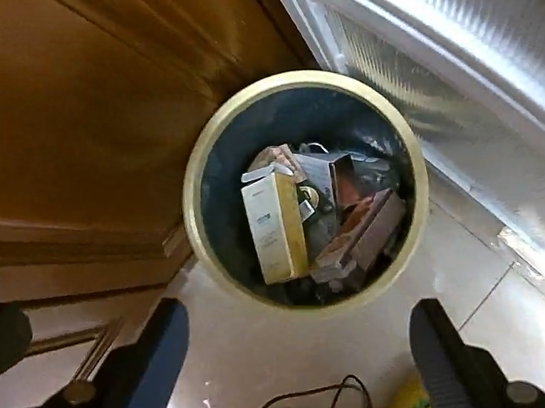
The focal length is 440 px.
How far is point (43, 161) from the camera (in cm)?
27.9
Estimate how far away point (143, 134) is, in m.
0.360
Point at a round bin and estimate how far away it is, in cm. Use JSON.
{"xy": [295, 108], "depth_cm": 45.2}
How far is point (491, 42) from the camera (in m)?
0.174
